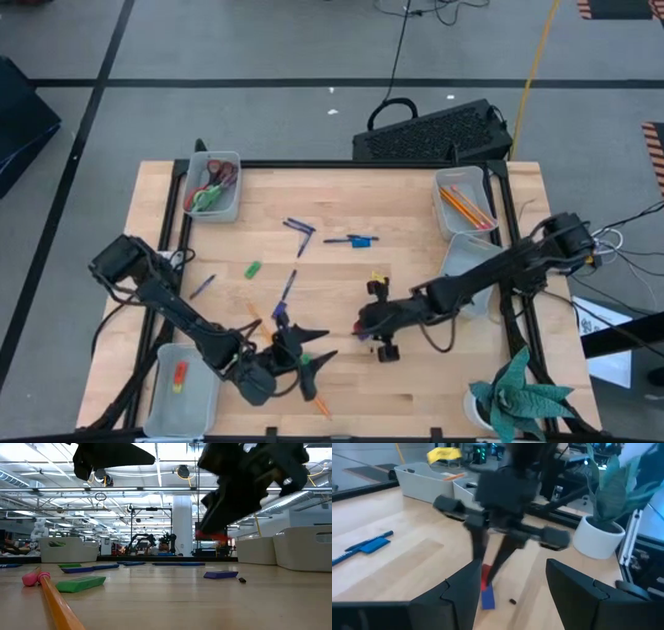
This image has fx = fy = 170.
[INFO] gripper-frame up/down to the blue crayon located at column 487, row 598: Down 12.1 cm
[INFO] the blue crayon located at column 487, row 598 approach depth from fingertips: 11.7 cm
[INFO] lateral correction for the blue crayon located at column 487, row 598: Left
